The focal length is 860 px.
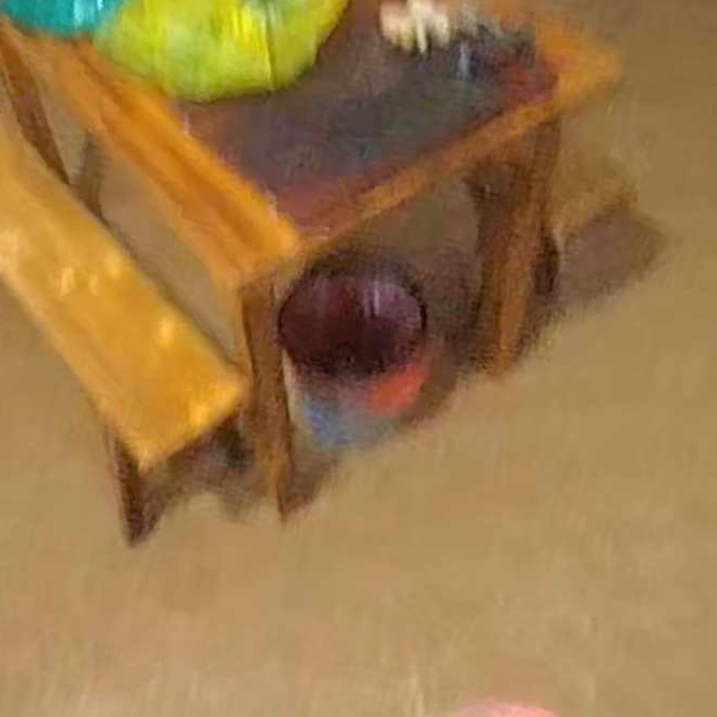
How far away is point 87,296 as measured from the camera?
1.216 metres

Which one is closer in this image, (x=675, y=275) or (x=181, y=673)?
(x=181, y=673)

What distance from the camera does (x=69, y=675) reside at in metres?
1.289

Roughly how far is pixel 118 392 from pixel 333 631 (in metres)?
0.522

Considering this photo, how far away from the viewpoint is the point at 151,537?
1417 millimetres

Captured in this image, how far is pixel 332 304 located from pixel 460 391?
0.943ft

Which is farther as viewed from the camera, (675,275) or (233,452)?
(675,275)

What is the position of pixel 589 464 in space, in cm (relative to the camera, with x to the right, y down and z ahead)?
(40.2, 18.5, 154.2)

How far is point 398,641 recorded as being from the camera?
136.1 centimetres

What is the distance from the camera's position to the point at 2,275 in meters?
1.263

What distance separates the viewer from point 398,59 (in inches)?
40.73

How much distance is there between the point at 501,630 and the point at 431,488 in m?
0.250

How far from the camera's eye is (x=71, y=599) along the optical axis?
1.356 m

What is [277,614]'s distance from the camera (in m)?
1.366

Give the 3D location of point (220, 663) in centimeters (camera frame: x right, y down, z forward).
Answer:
(-21.4, 46.7, 132.8)

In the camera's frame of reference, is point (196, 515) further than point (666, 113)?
No

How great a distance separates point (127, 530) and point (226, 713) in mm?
324

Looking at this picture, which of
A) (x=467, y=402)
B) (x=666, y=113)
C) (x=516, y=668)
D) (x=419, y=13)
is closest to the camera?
(x=419, y=13)

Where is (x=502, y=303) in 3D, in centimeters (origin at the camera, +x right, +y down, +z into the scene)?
(24.5, -9.6, 149.7)

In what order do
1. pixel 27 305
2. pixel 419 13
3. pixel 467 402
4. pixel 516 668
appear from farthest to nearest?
pixel 467 402 > pixel 516 668 > pixel 27 305 > pixel 419 13

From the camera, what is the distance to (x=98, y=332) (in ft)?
3.894

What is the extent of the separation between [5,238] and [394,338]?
63.4 centimetres

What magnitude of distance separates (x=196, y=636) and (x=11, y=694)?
27.9 cm
